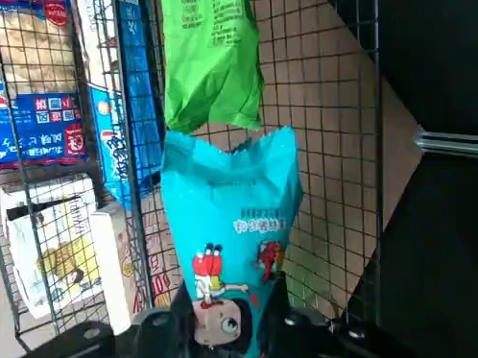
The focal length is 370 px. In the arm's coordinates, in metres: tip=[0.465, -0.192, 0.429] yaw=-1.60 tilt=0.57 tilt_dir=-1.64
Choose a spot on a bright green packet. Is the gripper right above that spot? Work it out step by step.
Bright green packet: pixel (210, 21)
Where the gripper would land: (119, 189)
Error right in the image ≈ 0.010 m
Error up in the image ≈ 0.115 m
Image right, in the arm's axes = (cos(yaw), sin(yaw)) = (cos(-1.60), sin(-1.60)) = (-0.029, -1.000)
Image up, in the arm's axes = (-sin(yaw), cos(yaw)) = (1.000, -0.029)
Move = error right · image right + error up · image up = 0.010 · (-0.029, -1.000) + 0.115 · (1.000, -0.029) = (0.115, -0.013) m
Goal = tip + move = (0.465, -0.192) + (0.115, -0.013) = (0.580, -0.205) m
Distance to move = √(0.115² + (-0.013)²) = 0.116 m
Lined up (within 0.02 m)? 0.116 ≥ 0.02, so no
